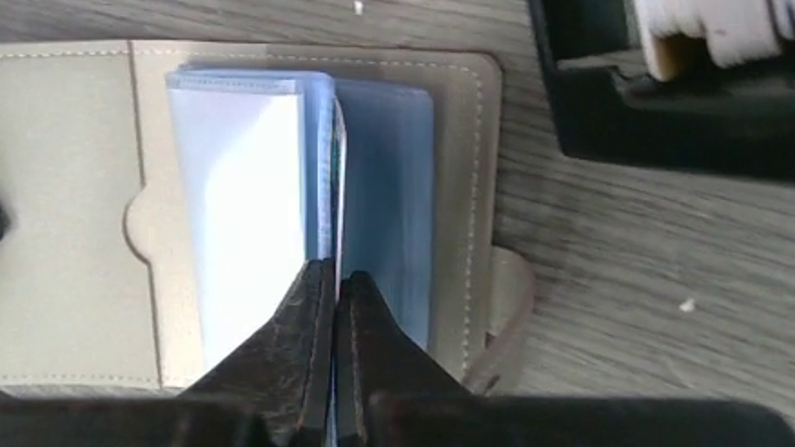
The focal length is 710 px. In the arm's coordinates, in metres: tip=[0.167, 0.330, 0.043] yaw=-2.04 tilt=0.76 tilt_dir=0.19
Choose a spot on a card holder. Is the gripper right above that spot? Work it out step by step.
Card holder: pixel (53, 128)
Spot straight below the gripper: (384, 252)
Gap right in the picture: about -0.097 m
Gap up in the picture: about 0.021 m
Picture right, in the arm's axes = (cos(yaw), sin(yaw)) = (cos(-2.04), sin(-2.04)) = (-0.452, -0.892)
Picture up, in the arm's axes = (-sin(yaw), cos(yaw)) = (0.892, -0.452)
Move = gap right * picture right + gap up * picture up = -0.097 * (-0.452, -0.892) + 0.021 * (0.892, -0.452) = (0.063, 0.077) m
Goal = tip + move = (0.167, 0.330) + (0.063, 0.077) = (0.230, 0.407) m
Length of the move = sqrt(0.063^2 + 0.077^2) = 0.099 m
Lined up (within 0.02 m)? 0.099 >= 0.02, so no
